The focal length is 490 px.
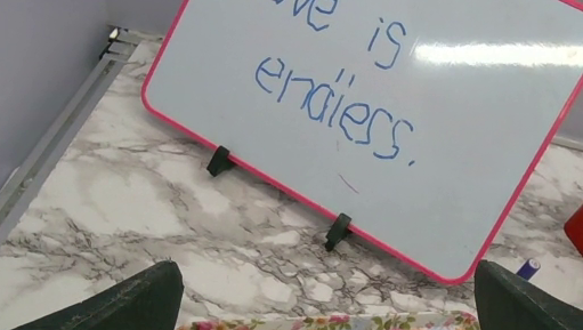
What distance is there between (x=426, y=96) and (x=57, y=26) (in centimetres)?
43.0

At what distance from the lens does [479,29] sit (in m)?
0.481

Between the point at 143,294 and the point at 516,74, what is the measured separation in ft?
1.451

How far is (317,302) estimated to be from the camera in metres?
0.470

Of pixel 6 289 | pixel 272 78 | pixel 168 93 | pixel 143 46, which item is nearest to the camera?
pixel 6 289

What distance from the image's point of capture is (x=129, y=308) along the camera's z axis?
116mm

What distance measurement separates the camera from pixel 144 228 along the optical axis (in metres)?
0.501

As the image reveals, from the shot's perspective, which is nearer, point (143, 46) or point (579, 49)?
point (579, 49)

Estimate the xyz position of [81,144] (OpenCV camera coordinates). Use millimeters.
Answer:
(-225, -21, 568)

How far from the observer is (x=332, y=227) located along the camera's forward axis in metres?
0.502

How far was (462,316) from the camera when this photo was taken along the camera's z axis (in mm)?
466

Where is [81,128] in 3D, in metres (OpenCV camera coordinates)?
(-0.240, -0.040, 0.607)

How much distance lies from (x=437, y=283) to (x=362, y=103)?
0.679 feet

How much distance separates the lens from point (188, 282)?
465mm

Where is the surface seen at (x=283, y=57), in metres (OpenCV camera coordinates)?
(-0.006, -0.114, 0.545)

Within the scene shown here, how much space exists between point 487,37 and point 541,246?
269 millimetres

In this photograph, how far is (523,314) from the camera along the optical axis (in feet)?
0.330

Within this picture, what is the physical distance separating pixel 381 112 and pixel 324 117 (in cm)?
6.0

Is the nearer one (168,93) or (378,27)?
(378,27)

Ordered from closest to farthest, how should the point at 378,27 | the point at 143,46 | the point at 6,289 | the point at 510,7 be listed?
the point at 6,289 → the point at 510,7 → the point at 378,27 → the point at 143,46

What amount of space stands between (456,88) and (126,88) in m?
0.400

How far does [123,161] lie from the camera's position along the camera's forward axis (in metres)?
0.560

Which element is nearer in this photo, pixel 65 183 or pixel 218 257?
pixel 218 257
